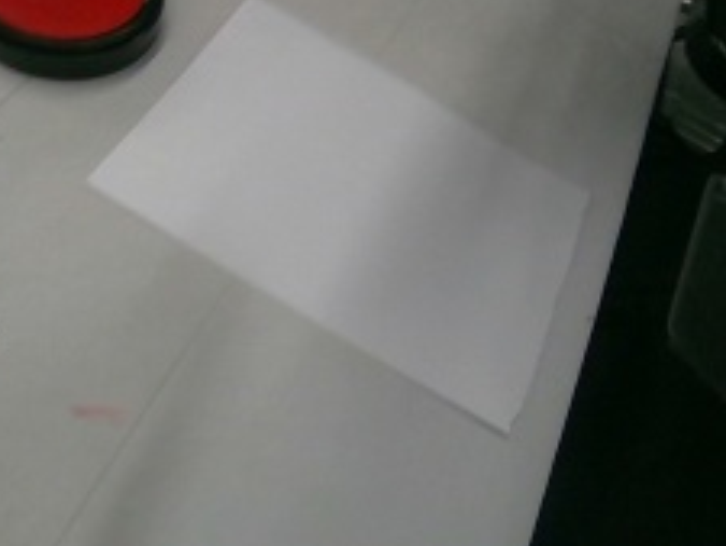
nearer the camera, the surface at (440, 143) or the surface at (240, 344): The surface at (240, 344).
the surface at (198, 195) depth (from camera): 21.5 centimetres.
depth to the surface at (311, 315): 20.9 centimetres.
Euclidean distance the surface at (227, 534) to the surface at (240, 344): 5.1 centimetres.
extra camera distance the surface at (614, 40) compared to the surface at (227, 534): 15.1 centimetres.
